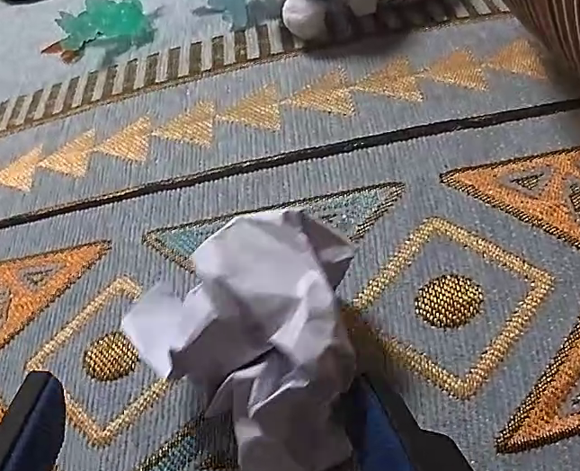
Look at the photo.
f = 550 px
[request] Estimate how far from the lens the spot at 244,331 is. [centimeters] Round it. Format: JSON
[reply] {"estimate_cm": 11}
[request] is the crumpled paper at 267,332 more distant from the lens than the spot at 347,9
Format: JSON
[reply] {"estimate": false}
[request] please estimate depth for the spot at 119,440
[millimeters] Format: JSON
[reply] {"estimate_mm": 144}
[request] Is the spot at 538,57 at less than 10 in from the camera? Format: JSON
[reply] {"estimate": true}
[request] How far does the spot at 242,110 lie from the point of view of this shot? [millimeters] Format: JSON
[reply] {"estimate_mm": 213}
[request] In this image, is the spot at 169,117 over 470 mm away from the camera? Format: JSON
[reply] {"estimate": false}
